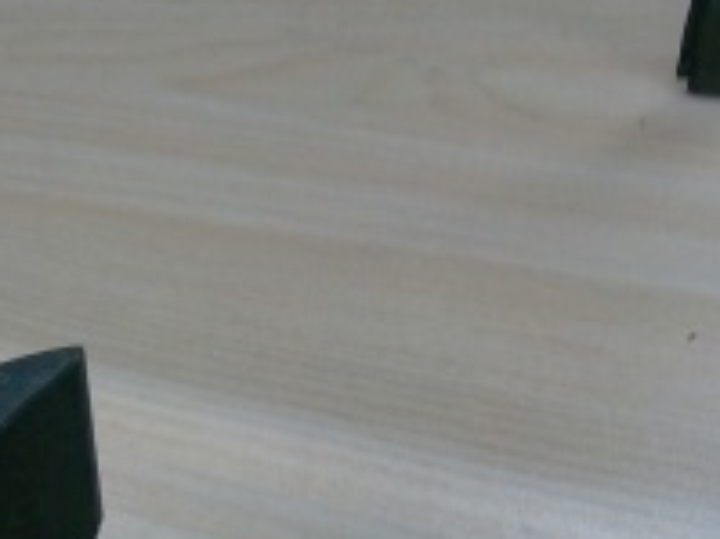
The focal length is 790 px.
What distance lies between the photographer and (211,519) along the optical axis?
132 millimetres

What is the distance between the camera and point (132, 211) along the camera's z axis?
0.197 m

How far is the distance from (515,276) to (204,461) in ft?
0.233

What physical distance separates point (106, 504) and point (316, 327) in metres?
0.051

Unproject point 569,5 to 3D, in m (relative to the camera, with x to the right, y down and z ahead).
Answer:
(0.062, -0.078, 0.234)

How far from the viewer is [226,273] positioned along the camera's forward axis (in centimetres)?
17.5

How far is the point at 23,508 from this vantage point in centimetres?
7.4

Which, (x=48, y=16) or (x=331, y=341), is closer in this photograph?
(x=331, y=341)

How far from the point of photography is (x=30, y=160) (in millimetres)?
221

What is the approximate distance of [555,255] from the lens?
0.162 meters

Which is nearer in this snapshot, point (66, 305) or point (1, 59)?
point (66, 305)

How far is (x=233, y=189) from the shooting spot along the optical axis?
196 mm

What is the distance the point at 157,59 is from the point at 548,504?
0.187 metres

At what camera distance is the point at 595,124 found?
0.628 feet

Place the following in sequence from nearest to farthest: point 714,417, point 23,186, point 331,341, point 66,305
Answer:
1. point 714,417
2. point 331,341
3. point 66,305
4. point 23,186

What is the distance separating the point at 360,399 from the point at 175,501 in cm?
3.7

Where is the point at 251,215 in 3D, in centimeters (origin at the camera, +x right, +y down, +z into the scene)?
(-2.5, -1.2, 18.8)

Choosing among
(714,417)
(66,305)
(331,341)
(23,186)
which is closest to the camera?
(714,417)

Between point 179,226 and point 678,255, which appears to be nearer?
point 678,255

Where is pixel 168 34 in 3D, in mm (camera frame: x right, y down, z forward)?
(-61, -75, 261)

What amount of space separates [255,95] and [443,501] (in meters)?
0.138

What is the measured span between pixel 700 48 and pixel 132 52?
0.552 feet

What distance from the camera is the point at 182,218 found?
0.192 m
